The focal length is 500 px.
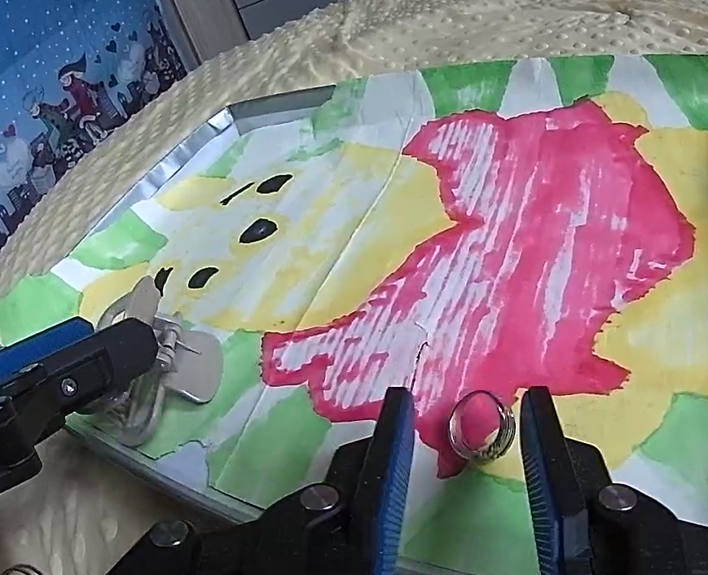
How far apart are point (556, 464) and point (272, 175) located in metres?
0.266

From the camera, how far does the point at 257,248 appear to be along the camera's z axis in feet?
0.842

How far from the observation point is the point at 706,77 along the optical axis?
19.4 centimetres

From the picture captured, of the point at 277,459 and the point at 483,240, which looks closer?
the point at 277,459

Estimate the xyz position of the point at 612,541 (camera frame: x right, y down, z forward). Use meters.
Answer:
(0.038, 0.041, 0.064)

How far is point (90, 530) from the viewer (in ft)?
0.532

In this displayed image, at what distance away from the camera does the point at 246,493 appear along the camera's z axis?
15.4 cm

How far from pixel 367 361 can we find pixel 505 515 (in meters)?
0.074

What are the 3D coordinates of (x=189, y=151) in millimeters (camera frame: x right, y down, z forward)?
(-123, -96, 341)

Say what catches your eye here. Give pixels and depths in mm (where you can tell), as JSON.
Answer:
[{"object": "clip", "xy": [188, 366], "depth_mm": 192}, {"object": "silver ring", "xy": [481, 431]}]

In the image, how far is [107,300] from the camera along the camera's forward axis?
268mm

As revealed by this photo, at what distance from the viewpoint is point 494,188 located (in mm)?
230

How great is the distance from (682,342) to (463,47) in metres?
0.339

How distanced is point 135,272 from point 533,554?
10.14 inches

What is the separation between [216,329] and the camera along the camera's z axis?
0.220 meters

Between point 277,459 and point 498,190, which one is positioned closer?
point 277,459

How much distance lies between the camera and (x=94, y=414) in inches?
6.50

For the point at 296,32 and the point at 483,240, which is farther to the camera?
the point at 296,32
